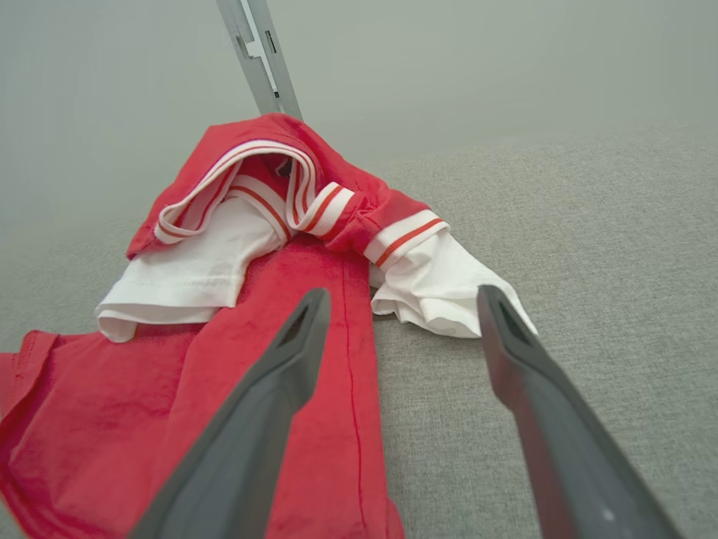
the point at x=234, y=234 observed depth	22 cm
the point at x=668, y=364 distance to camera	16 cm
the point at x=98, y=460 distance from viewpoint	18 cm
the point at x=78, y=510 camera depth	17 cm
the point at x=698, y=495 depth (from camera)	12 cm
3D dist the point at x=124, y=406 to the point at x=78, y=510	5 cm
range to the point at x=301, y=353	8 cm
